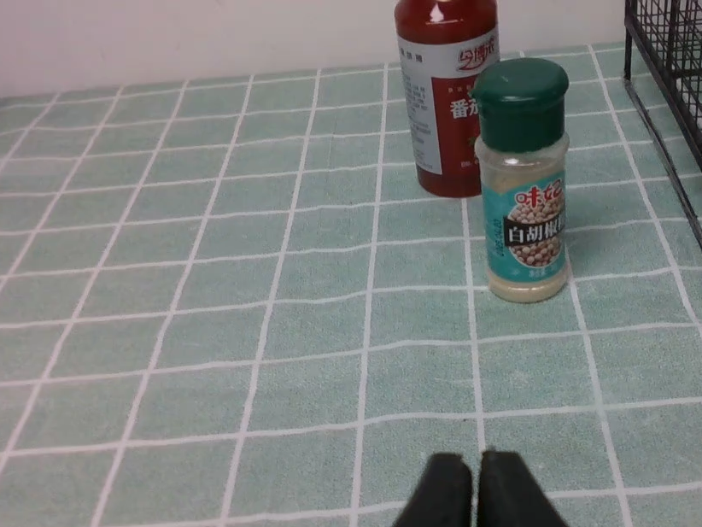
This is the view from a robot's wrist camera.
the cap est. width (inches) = 1.3
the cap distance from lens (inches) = 11.5
